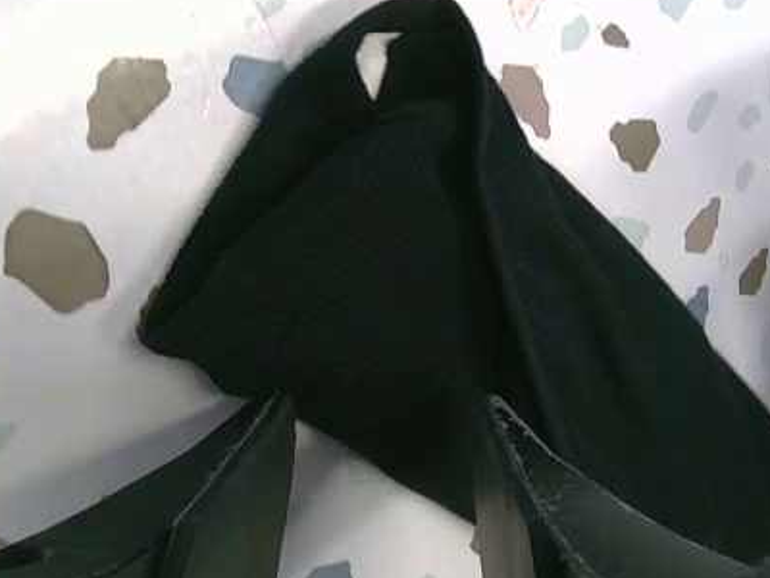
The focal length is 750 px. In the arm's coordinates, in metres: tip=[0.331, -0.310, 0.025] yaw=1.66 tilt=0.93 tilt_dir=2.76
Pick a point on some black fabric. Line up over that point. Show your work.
Black fabric: at (391, 264)
Going straight down, the gripper lands at: (358, 400)
Offset right in the picture ≈ 0.007 m
Offset up in the picture ≈ 0.027 m
Picture right, in the arm's axes = (cos(yaw), sin(yaw)) = (cos(1.66), sin(1.66)) = (-0.089, 0.996)
Picture up, in the arm's axes = (-sin(yaw), cos(yaw)) = (-0.996, -0.089)
Move = offset right * picture right + offset up * picture up = 0.007 * (-0.089, 0.996) + 0.027 * (-0.996, -0.089) = (-0.028, 0.005) m
New position = tip + move = (0.331, -0.310) + (-0.028, 0.005) = (0.303, -0.305) m
Length of the move = sqrt((-0.028)^2 + 0.005^2) = 0.028 m
Lined up before the move (within 0.02 m)? 0.028 >= 0.02, so no
